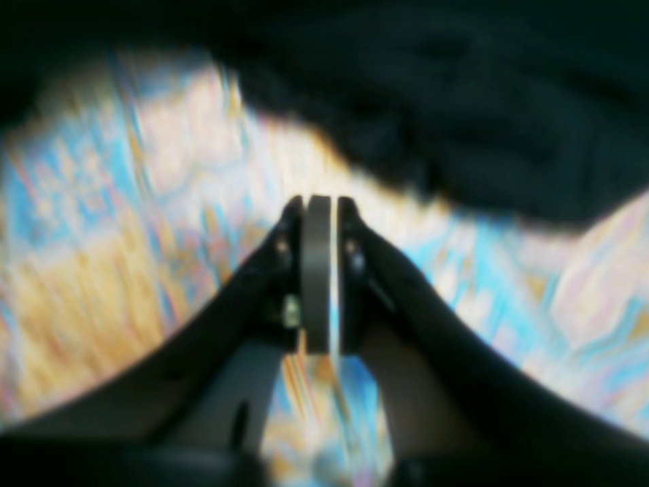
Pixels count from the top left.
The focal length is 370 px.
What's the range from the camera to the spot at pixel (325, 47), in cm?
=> 18 centimeters
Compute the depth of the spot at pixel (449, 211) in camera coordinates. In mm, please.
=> 171 millimeters
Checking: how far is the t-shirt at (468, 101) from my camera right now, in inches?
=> 7 inches
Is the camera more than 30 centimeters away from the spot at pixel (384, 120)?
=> no
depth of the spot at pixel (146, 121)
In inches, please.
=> 8 inches
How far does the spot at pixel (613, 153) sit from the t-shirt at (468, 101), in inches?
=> 3 inches
